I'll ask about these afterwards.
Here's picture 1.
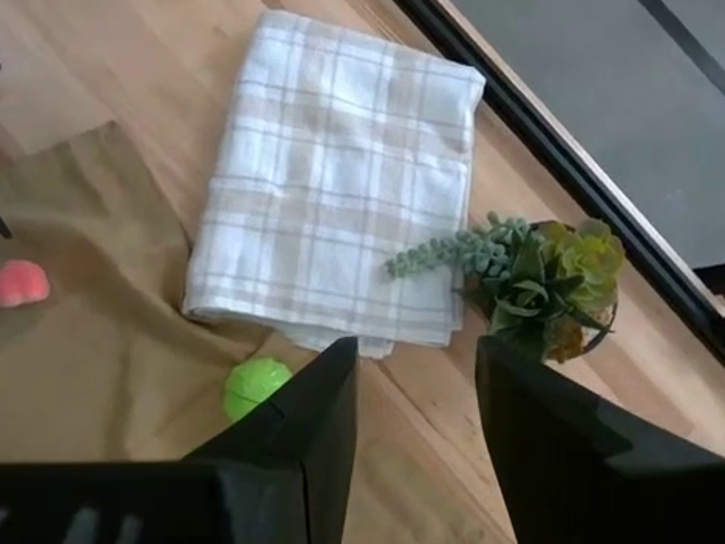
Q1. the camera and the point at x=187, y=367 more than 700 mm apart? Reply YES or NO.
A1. NO.

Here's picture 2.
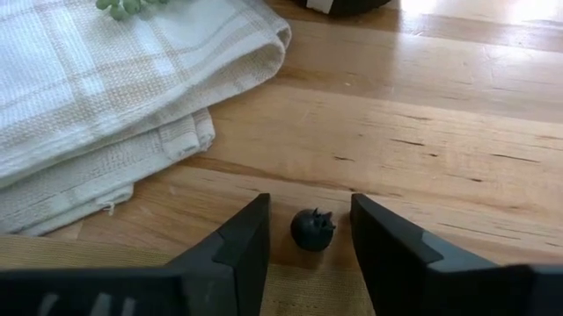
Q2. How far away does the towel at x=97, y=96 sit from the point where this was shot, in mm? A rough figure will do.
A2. The towel at x=97, y=96 sits about 104 mm away.

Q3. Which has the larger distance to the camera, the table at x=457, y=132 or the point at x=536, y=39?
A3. That would be the point at x=536, y=39.

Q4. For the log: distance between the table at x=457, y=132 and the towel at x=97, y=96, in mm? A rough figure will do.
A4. About 149 mm, straight-line.

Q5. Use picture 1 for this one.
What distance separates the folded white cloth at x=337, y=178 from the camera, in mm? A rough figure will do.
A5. Roughly 390 mm from the viewpoint.

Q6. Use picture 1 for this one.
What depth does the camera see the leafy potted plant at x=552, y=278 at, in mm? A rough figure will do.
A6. The leafy potted plant at x=552, y=278 sits about 333 mm away.

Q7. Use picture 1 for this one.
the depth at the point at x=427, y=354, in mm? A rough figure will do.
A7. Depth: 401 mm.

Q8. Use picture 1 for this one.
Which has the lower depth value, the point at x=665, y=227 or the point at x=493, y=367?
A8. The point at x=493, y=367 is the nearer one.

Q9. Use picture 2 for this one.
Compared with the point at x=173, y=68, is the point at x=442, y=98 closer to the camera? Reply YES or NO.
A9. NO.

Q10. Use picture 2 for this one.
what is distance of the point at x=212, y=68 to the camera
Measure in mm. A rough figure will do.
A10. About 110 mm from the camera.

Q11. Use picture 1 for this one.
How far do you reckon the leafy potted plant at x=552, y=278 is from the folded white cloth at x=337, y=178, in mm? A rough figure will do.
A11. Somewhere around 175 mm.

